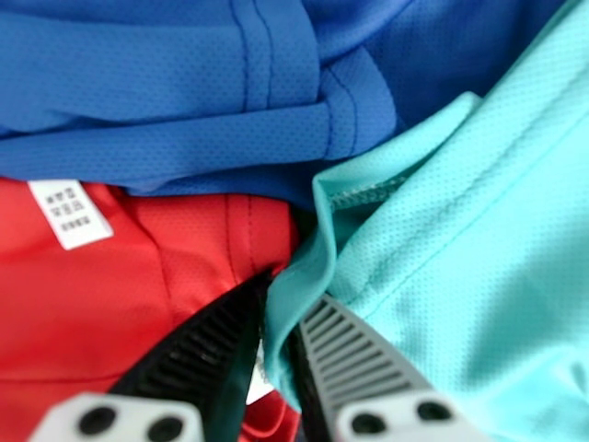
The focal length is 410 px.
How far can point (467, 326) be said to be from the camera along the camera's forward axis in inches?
4.46

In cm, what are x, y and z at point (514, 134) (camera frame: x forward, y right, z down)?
(9.9, 5.2, -2.1)

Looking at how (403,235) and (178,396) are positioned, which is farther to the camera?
(403,235)

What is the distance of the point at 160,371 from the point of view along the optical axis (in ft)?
0.28

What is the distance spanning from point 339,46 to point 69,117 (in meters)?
0.06

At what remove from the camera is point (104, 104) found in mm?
86

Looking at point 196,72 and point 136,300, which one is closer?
point 196,72

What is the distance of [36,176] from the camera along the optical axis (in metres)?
0.09

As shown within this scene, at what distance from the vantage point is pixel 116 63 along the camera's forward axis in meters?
0.08

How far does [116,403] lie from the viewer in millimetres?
74

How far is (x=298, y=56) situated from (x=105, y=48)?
0.128 ft

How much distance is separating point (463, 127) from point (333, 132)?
1.22 inches

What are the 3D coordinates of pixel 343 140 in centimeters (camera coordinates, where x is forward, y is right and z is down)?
(9.7, 1.2, -1.9)

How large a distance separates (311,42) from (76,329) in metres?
0.10

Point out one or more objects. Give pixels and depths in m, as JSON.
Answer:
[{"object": "blue shirt", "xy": [184, 84], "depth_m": 0.087}, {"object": "red shirt", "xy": [110, 294], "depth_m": 0.114}]

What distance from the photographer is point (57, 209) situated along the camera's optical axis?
3.79 inches

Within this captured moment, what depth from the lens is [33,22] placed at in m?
0.08
